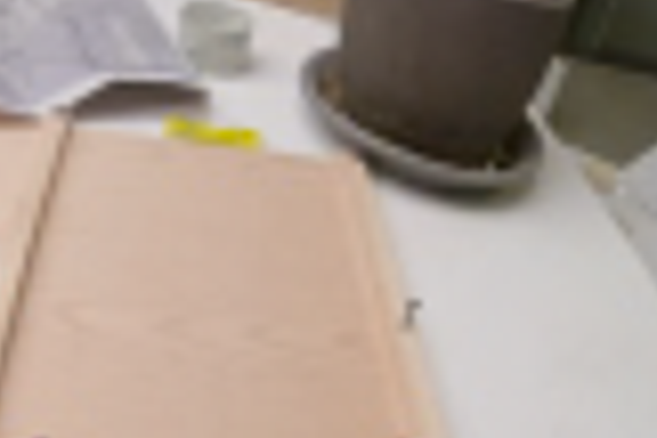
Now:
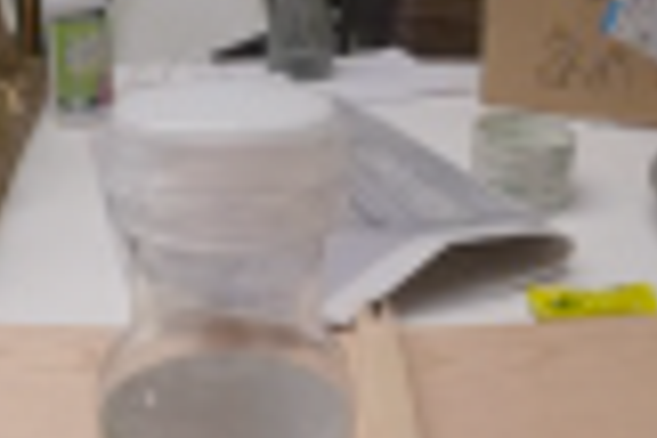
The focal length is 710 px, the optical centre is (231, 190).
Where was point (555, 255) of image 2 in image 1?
[200, 101]
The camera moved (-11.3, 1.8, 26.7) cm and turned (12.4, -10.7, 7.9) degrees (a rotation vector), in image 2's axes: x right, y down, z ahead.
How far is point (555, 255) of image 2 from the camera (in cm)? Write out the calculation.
Match in image 1: (200, 101)
Lens distortion: too large to triangulate
Estimated depth ~ 44.7 cm
